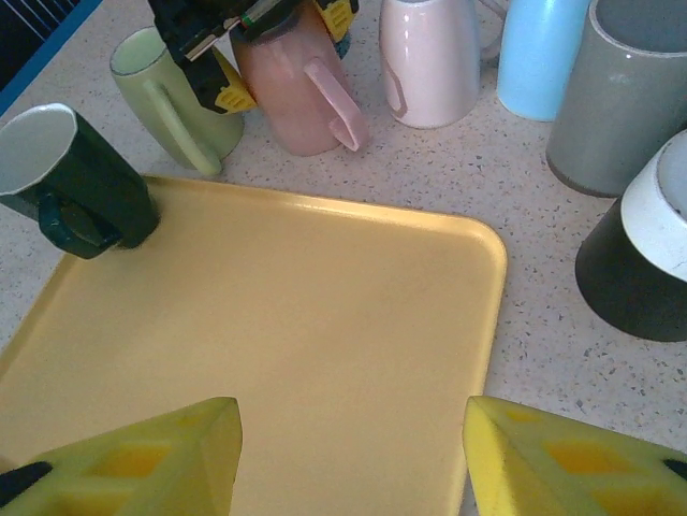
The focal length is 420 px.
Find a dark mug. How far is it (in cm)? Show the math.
Position in the image: (66, 180)
Opposite edges: (36, 220), (110, 146)
Apparent size = √((110 - 36)² + (220 - 146)²) = 105 px
True size ≈ 7.9 cm
Depth = focal length × true size / apparent size = 420 × 7.9 / 105 = 31.6 cm
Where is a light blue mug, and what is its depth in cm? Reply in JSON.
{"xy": [542, 31], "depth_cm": 27.7}
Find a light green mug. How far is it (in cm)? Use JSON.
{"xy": [199, 134], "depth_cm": 37.1}
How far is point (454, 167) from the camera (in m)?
0.337
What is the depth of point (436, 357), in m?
0.274
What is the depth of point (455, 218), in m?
0.304
